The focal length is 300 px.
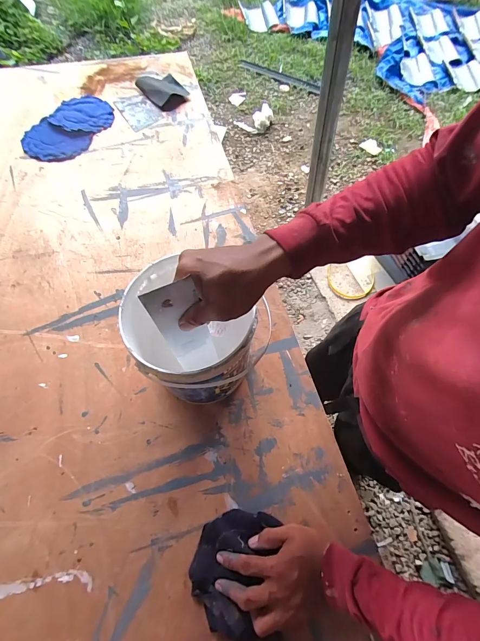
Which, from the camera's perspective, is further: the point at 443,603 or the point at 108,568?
the point at 108,568

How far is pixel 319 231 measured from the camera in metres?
0.30

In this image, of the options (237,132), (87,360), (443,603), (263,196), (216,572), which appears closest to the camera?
(443,603)

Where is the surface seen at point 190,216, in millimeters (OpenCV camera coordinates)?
(-115, -242, 707)

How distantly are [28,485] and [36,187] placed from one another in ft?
2.14

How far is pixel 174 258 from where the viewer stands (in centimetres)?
41.6

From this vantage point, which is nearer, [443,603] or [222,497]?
[443,603]

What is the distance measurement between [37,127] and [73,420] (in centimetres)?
77.9

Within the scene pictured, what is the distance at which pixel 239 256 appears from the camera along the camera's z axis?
30.7 cm

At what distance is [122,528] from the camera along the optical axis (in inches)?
17.84

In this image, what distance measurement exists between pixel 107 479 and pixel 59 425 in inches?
4.88

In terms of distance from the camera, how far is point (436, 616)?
0.29 metres

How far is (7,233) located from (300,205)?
1.43 metres

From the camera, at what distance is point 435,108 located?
208.8 cm

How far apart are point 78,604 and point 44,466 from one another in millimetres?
194

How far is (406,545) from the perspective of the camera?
108.1 cm

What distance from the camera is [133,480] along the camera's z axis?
47.8 centimetres

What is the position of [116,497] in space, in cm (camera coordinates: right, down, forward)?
(-19.1, 27.2, 46.9)

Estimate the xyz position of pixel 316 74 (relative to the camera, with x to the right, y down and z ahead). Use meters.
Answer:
(0.567, -1.829, 2.264)

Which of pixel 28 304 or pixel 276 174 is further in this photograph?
pixel 276 174

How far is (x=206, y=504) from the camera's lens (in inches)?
18.25

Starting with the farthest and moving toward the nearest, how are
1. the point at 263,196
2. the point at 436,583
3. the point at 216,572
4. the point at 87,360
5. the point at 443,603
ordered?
the point at 263,196
the point at 436,583
the point at 87,360
the point at 216,572
the point at 443,603

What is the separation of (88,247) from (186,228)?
0.22 metres
